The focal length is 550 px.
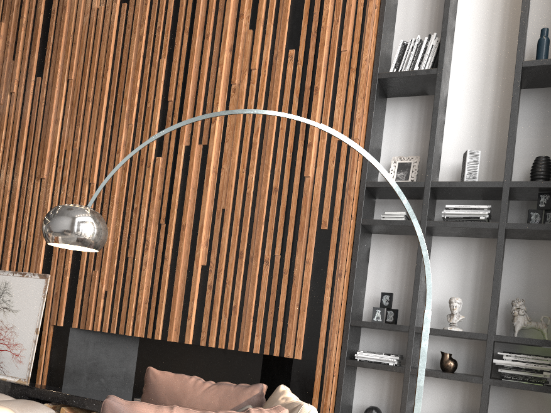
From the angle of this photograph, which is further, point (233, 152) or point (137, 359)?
point (137, 359)

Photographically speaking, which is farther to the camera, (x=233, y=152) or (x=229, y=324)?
(x=233, y=152)

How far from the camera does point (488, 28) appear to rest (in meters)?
4.44

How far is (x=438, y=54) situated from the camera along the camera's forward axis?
4.17 m

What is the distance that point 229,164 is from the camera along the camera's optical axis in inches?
176

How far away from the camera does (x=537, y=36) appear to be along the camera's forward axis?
4.28 m

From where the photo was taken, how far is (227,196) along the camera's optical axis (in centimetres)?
439

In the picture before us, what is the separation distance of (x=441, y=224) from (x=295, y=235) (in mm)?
1036

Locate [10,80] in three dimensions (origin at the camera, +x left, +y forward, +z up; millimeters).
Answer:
(2604, 5696, 1211)

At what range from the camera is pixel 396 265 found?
4.23 m

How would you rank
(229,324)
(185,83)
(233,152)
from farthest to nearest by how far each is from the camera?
(185,83), (233,152), (229,324)

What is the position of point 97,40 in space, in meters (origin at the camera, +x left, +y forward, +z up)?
(1.61, 5.33, 1.47)

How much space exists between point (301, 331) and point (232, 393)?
1022 millimetres

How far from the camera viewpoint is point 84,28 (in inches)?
214

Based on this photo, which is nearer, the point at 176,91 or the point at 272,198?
the point at 272,198

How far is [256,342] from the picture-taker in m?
3.99

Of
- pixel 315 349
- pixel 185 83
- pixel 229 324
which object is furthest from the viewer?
pixel 185 83

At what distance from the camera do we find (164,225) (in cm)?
458

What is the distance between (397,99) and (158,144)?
1993mm

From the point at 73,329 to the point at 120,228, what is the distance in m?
1.02

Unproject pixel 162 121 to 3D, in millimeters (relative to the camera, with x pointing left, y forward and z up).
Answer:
(957, 4853, 702)

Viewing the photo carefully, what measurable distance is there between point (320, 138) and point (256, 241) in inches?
35.0

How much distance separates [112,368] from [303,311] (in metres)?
2.06
